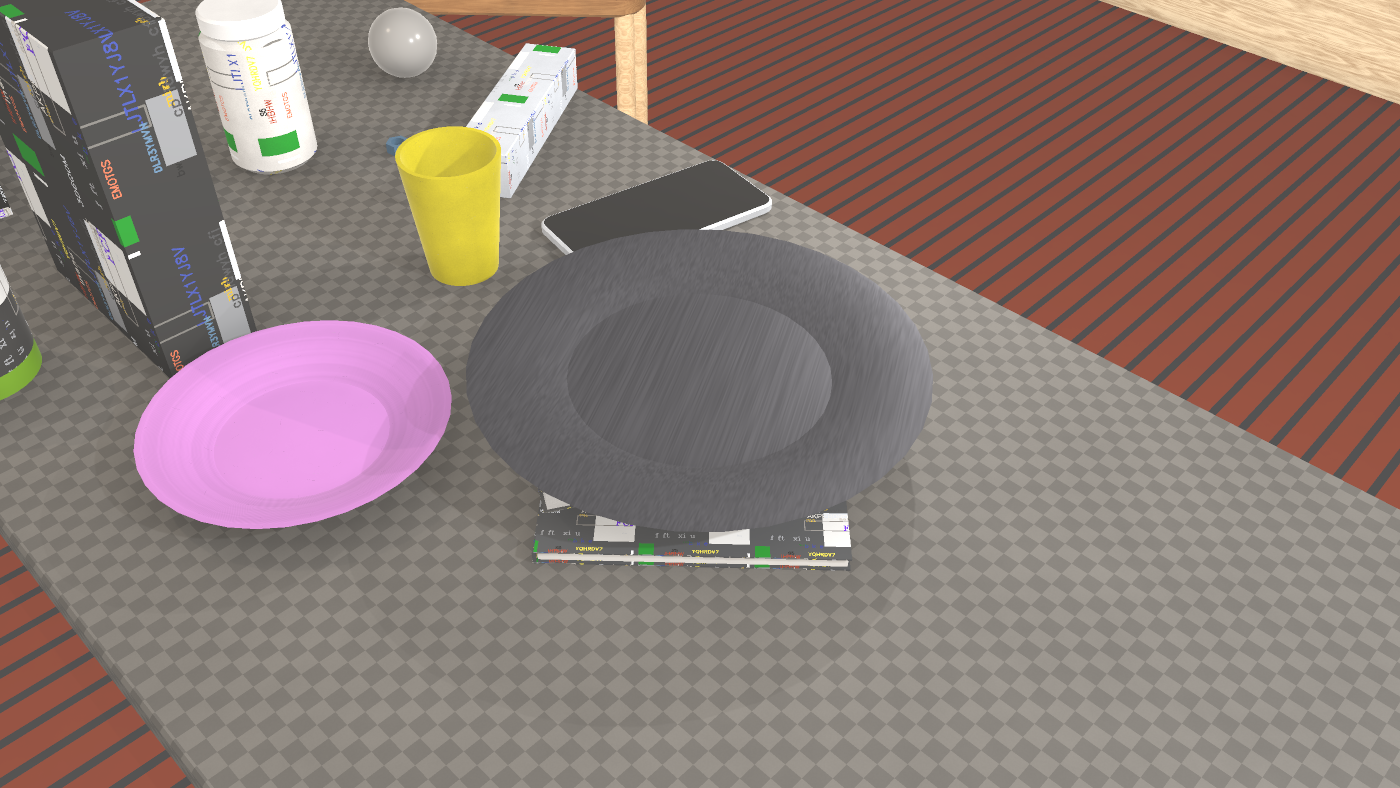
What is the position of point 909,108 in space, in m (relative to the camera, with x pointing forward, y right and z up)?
(2.369, 0.421, 0.574)

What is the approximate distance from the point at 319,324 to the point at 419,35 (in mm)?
365

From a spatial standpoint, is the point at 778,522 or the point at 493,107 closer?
the point at 778,522

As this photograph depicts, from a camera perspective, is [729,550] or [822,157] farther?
[822,157]

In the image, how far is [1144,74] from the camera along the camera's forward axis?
8.197 feet

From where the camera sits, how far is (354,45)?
3.520 ft

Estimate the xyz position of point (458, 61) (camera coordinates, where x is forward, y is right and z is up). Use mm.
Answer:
(1052, -216, 297)

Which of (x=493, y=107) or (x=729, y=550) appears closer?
(x=729, y=550)

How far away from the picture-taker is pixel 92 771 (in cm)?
124.6

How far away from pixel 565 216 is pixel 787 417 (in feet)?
0.913

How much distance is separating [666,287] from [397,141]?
315 mm

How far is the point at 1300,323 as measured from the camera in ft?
6.103

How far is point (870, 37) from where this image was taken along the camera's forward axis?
2.612 meters

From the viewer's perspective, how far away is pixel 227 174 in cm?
90.4

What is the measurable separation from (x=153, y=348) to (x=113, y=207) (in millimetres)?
109

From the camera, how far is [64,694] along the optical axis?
1.316 meters

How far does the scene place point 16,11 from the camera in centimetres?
61.2
